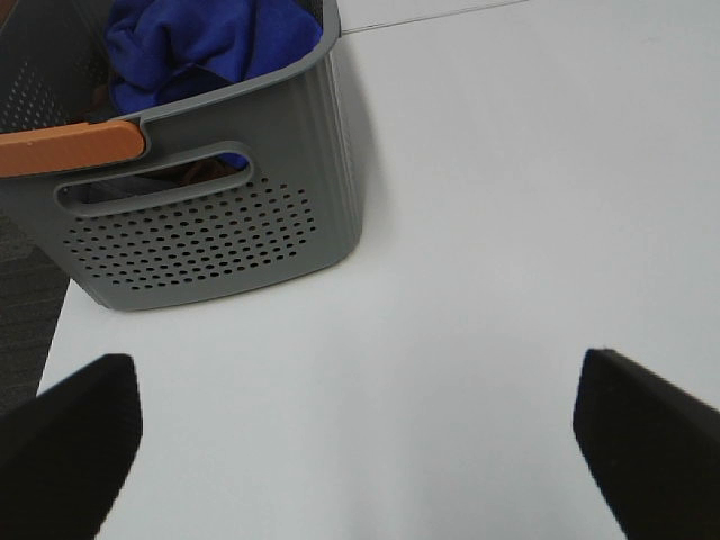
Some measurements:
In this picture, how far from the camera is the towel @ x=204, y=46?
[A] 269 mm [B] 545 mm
B
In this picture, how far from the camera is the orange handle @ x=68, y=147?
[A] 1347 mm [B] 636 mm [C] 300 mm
C
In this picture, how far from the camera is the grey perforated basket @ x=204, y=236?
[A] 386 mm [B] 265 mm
A
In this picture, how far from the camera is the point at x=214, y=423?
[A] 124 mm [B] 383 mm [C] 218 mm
B
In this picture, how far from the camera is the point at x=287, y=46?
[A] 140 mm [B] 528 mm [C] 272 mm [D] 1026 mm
B
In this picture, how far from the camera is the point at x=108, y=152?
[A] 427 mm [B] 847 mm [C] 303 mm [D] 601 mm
C
